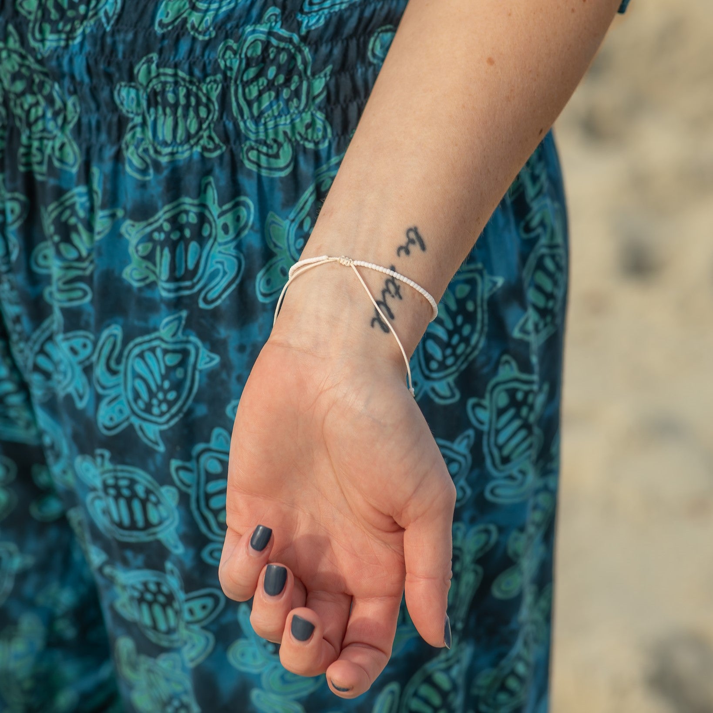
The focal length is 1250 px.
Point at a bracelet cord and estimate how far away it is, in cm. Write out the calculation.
Position in the image: (354, 264)
Edges: (298, 261), (432, 321)
Apparent size = √((432 - 298)² + (321 - 261)²) = 147 px
True size ≈ 5.5 cm
Distance from the camera = focal length · true size / apparent size = 1250 · 5.5 / 147 = 46.8 cm
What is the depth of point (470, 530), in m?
0.558
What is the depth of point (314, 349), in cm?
45.7
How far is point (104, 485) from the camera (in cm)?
54.8
